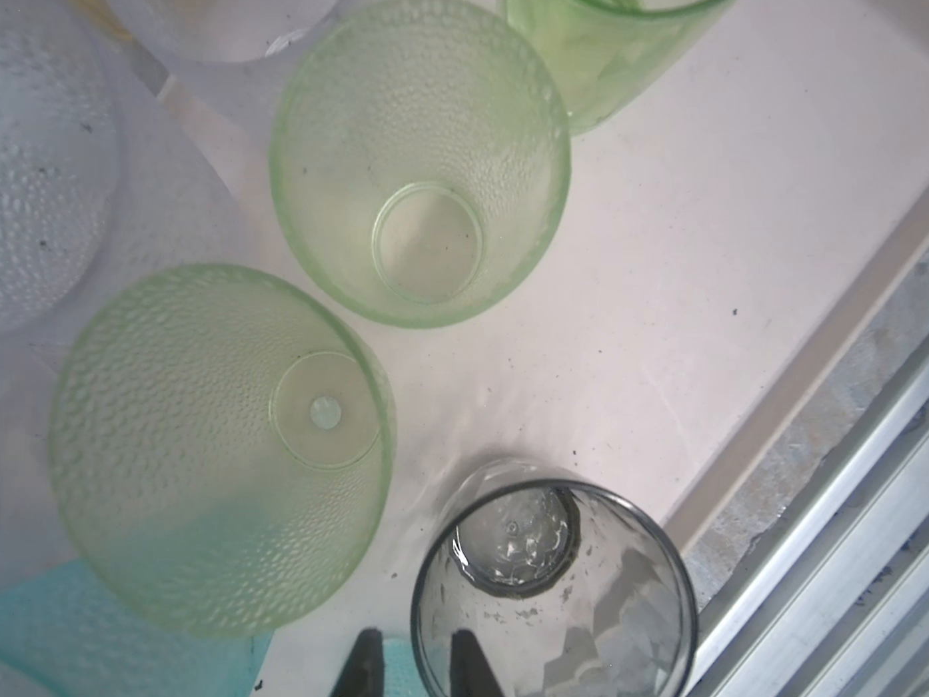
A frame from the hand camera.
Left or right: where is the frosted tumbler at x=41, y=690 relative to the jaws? left
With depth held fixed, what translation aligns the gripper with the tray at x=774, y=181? right: 0.142 metres, up: 0.078 metres
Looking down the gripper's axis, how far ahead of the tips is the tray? 0.131 metres
